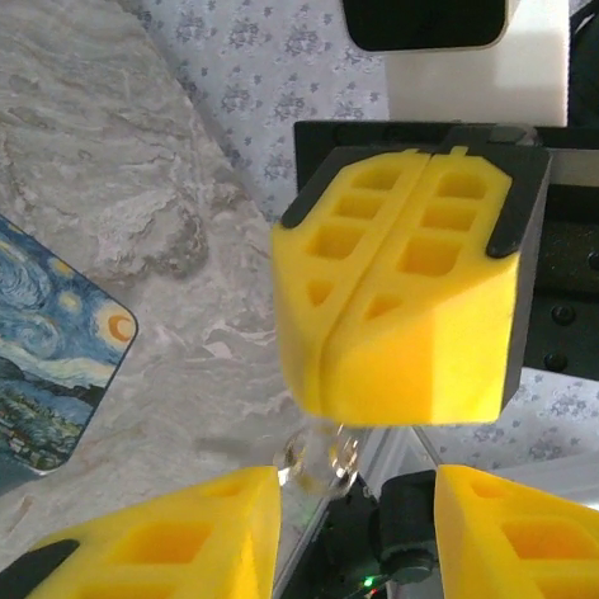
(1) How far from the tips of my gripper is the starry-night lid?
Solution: 27.8 centimeters
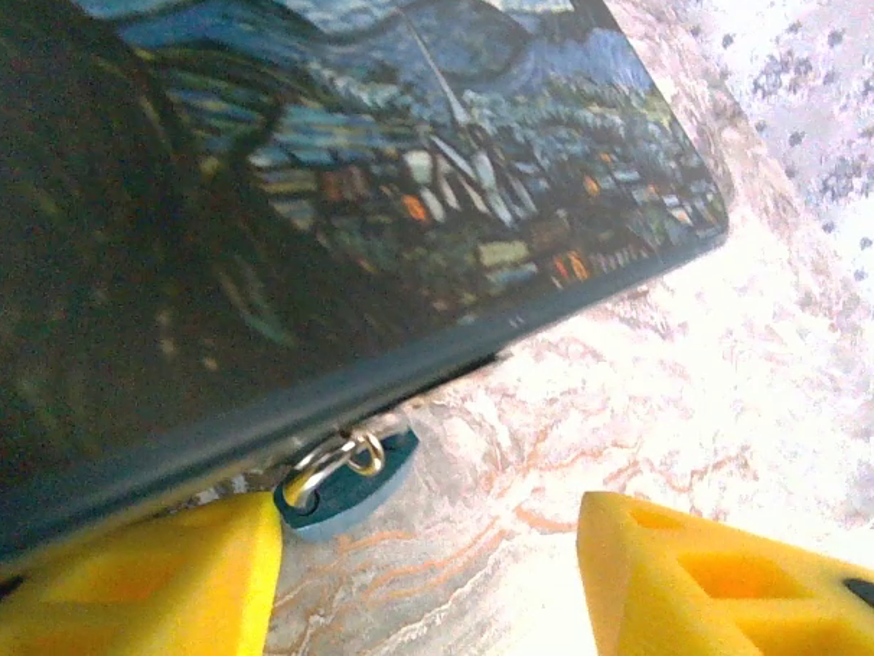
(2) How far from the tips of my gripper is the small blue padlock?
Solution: 2.1 centimeters
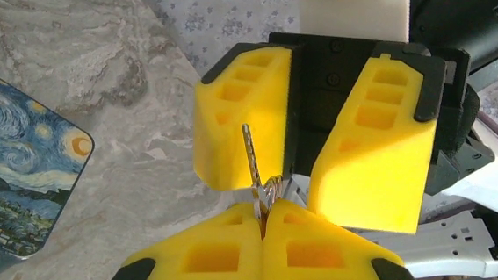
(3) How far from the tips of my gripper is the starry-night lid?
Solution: 28.6 centimeters
